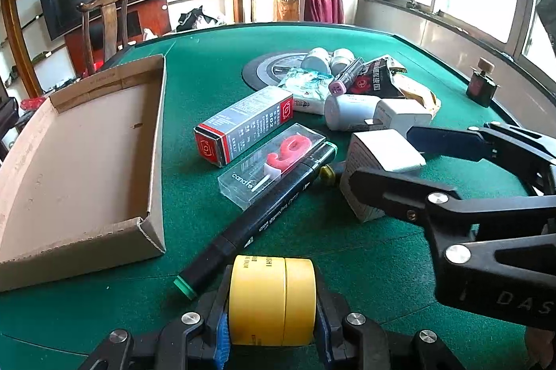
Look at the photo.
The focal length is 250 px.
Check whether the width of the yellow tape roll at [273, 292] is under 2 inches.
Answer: yes
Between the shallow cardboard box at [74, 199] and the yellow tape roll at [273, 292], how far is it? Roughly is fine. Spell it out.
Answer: eight inches
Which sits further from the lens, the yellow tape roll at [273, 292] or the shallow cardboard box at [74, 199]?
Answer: the shallow cardboard box
